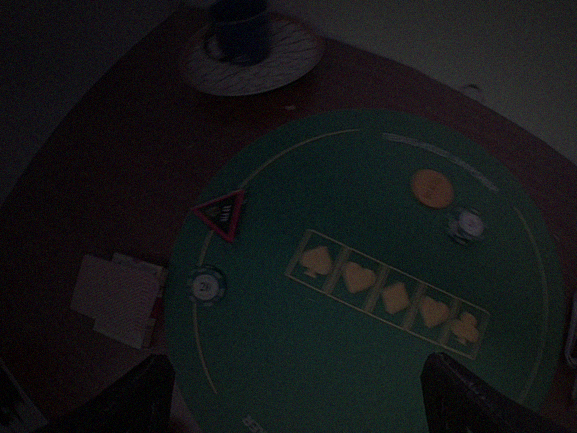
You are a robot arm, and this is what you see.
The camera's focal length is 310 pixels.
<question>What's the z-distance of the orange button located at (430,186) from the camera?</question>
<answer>33.8 cm</answer>
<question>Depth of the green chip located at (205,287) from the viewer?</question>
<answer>29.6 cm</answer>
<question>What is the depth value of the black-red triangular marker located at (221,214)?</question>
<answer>32.2 cm</answer>
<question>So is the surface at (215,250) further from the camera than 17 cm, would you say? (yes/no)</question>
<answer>yes</answer>
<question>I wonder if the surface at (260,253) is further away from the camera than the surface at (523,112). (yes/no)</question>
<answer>no</answer>
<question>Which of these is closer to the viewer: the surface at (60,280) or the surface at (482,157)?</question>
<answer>the surface at (60,280)</answer>
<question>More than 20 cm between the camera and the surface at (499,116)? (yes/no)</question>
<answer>yes</answer>
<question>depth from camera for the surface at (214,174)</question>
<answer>35.4 cm</answer>
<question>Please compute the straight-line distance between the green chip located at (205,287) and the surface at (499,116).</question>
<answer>47.8 cm</answer>
